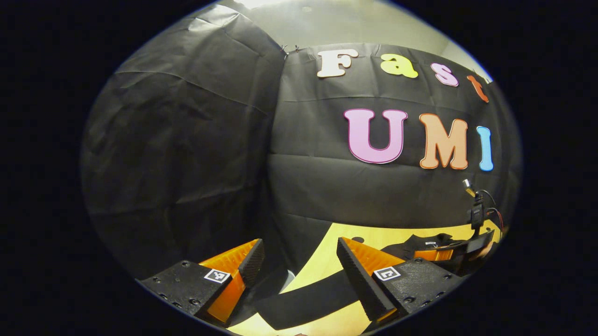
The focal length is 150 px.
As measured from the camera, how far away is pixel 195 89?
1.005 ft

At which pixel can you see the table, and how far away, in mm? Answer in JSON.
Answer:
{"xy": [322, 261], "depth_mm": 360}

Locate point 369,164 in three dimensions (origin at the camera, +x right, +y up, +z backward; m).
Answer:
(0.322, 0.028, -0.624)

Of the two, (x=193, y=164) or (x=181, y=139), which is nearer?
(x=181, y=139)

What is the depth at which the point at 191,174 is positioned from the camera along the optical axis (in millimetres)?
347

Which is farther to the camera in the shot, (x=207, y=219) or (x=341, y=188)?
(x=341, y=188)

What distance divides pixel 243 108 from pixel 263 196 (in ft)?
1.756

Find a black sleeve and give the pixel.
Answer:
(309, 300)

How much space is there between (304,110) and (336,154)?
0.344 metres

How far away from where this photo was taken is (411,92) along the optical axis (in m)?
0.493

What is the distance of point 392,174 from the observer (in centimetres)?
58.1

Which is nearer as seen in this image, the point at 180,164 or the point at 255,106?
the point at 180,164

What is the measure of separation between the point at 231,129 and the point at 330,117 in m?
0.492

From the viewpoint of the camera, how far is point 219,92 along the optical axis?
1.310 ft

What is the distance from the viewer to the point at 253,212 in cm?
67.7

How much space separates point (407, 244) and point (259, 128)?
84.3cm

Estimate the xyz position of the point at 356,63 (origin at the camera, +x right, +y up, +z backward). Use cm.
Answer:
(34.6, 72.8, -61.1)

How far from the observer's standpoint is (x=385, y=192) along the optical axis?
60.1 centimetres

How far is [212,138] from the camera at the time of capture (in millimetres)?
414
